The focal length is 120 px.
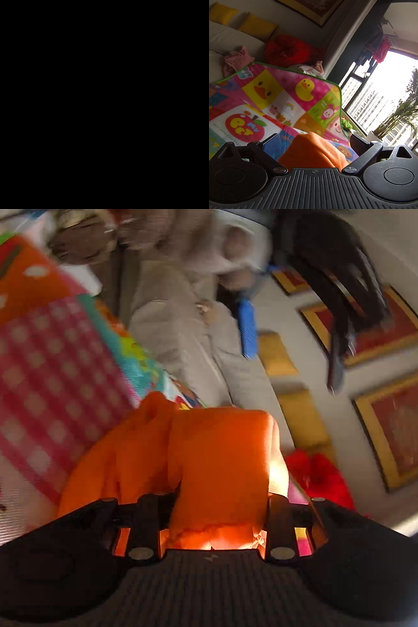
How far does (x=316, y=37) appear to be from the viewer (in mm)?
1297

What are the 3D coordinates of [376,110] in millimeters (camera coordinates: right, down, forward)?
(1441, 145, 2477)

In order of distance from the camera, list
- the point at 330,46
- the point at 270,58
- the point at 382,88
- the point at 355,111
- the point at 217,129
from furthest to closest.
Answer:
the point at 355,111 > the point at 382,88 > the point at 330,46 > the point at 270,58 > the point at 217,129

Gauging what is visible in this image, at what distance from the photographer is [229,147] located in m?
0.076

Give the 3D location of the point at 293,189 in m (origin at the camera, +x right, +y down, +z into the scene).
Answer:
(-0.010, 0.041, 0.047)

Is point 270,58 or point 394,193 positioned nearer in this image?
point 394,193

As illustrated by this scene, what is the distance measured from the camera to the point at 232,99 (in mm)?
428

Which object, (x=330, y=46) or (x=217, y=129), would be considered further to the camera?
(x=330, y=46)

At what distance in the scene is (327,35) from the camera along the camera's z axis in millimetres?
1312

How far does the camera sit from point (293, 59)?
990mm

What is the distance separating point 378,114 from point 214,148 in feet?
9.120

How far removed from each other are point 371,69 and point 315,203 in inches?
127.64

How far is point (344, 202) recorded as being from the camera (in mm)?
38

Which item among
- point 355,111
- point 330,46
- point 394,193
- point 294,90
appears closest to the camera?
point 394,193

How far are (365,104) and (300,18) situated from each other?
2.398 metres

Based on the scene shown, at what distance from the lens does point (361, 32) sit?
1.137m

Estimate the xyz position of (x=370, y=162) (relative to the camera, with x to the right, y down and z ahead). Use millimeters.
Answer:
(39, 40, 69)

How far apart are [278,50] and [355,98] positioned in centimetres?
250.8

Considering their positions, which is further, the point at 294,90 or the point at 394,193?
the point at 294,90

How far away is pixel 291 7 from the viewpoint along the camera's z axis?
3.418ft

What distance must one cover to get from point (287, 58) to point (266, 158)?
1.019 meters

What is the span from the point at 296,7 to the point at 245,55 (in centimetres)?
85.6

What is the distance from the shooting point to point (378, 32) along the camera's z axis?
175.4 cm
